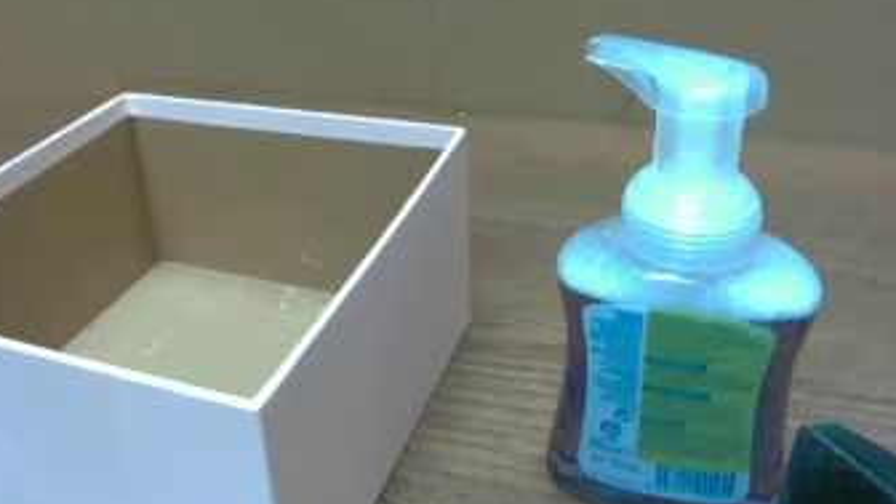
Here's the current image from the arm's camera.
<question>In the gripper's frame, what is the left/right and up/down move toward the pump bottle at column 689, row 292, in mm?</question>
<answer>Right by 102 mm, down by 78 mm.</answer>
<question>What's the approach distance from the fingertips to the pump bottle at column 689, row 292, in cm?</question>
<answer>15.6 cm.</answer>
